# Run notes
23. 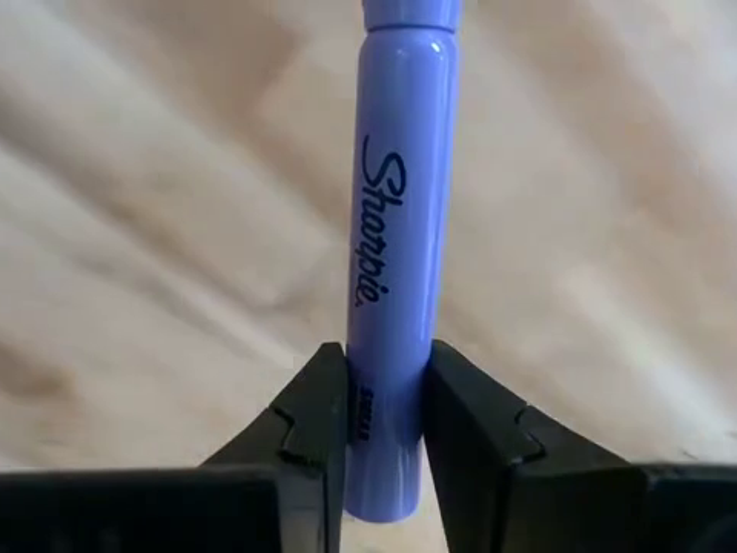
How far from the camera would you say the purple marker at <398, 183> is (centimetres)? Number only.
7.9
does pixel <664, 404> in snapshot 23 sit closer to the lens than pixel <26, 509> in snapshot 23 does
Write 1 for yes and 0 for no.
0
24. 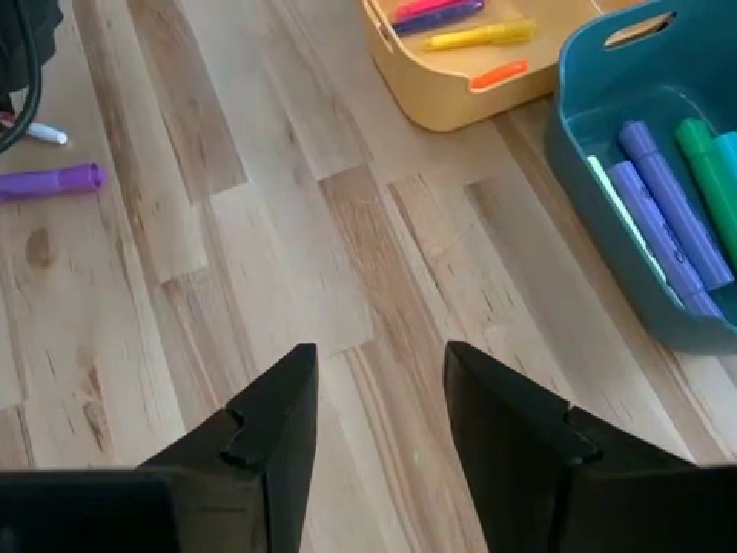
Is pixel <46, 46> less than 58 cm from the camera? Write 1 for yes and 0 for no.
1
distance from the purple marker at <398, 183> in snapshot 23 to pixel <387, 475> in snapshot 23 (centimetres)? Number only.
5.3
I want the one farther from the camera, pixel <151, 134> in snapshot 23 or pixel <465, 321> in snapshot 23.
pixel <465, 321> in snapshot 23
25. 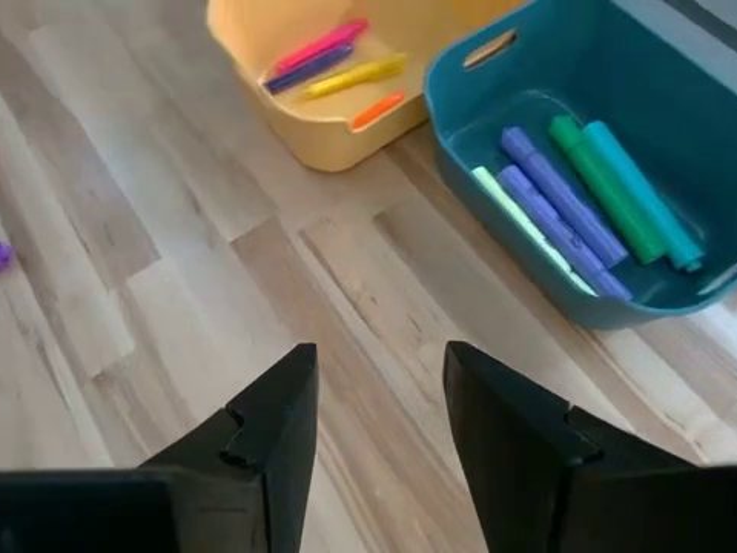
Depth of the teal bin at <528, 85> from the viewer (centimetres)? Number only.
38.3
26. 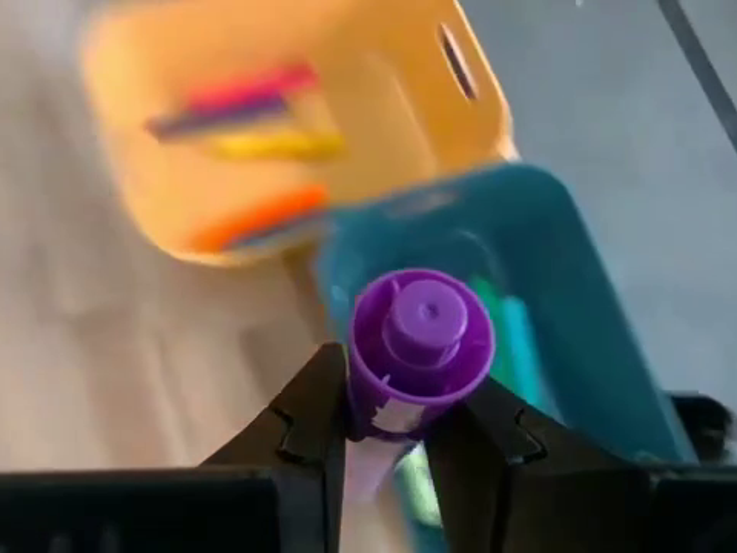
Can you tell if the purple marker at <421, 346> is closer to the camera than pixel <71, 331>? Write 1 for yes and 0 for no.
1
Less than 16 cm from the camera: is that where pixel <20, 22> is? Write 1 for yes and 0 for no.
0
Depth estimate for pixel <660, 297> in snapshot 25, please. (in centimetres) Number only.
32.7
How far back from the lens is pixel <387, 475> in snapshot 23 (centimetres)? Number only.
9.2
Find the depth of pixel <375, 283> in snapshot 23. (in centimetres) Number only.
8.4
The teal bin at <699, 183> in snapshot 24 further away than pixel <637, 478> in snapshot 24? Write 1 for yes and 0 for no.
1
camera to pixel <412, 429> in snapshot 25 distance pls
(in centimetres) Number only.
30.2
